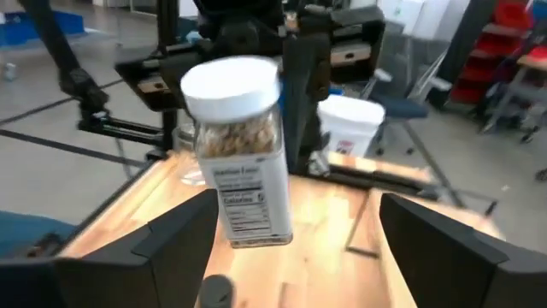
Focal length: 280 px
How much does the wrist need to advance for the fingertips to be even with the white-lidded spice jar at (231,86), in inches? About 0.9 in along the axis.
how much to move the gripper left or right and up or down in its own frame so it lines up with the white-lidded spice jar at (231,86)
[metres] Shift 0.029 m to the left and 0.042 m up.
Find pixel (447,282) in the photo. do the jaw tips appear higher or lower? In the photo, the jaw tips appear higher than pixel (447,282).
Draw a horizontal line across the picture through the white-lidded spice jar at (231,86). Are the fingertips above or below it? The fingertips appear below the white-lidded spice jar at (231,86) in the picture.
